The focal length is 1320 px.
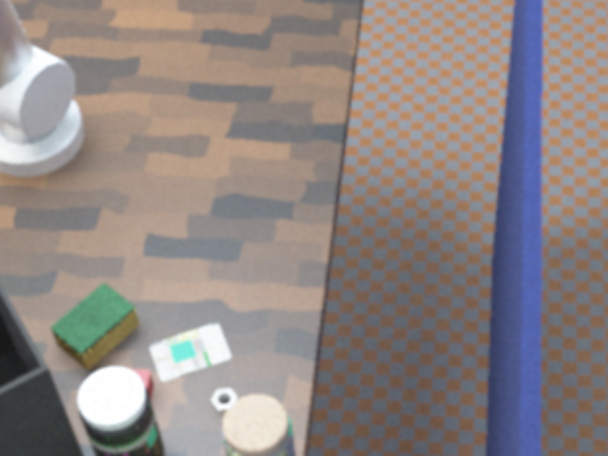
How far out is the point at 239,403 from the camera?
1.383m

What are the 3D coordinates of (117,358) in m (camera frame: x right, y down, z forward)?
(-0.221, 0.155, 1.581)

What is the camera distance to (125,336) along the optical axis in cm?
159.5

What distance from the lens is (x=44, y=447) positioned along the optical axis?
1.407m

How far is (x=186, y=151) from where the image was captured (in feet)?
5.825

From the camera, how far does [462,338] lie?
2547mm

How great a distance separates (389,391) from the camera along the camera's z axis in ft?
8.151

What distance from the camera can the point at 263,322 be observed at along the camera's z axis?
159.9cm

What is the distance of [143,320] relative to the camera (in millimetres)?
1611

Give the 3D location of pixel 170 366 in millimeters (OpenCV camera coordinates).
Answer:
(-157, 163, 1568)

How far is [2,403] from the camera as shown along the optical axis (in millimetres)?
1316

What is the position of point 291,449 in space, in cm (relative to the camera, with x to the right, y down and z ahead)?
(-1.3, 23.2, 138.9)
